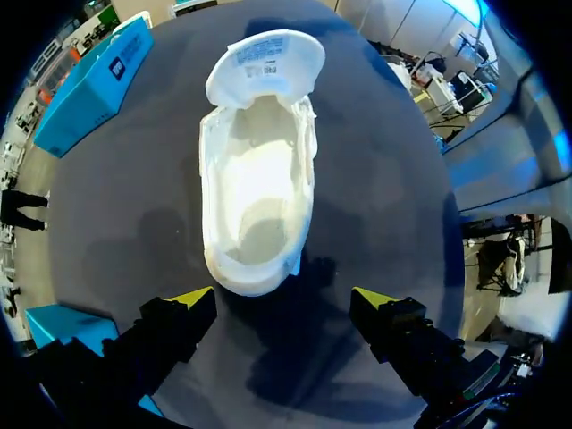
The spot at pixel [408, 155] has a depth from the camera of 25.3 centimeters.
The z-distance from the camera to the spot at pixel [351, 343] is 20.5 centimeters.
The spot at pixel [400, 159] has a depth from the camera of 25.0 centimeters.
